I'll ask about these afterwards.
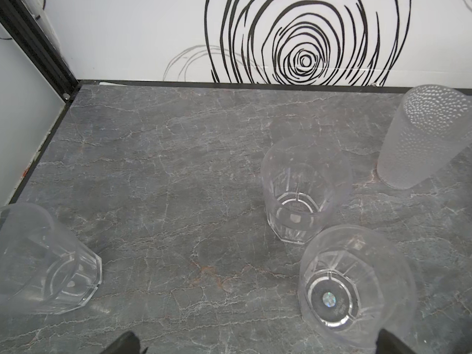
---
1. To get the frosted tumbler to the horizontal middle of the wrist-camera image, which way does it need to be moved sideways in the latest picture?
left
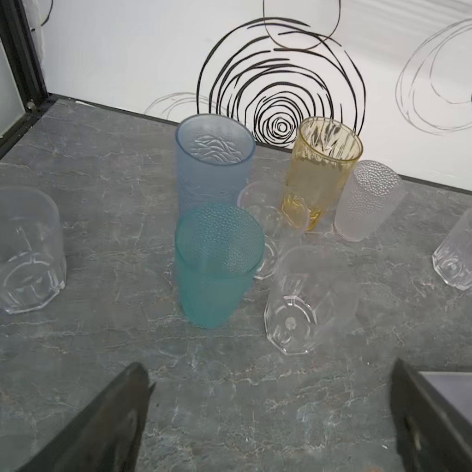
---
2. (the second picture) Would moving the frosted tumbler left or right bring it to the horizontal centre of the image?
left
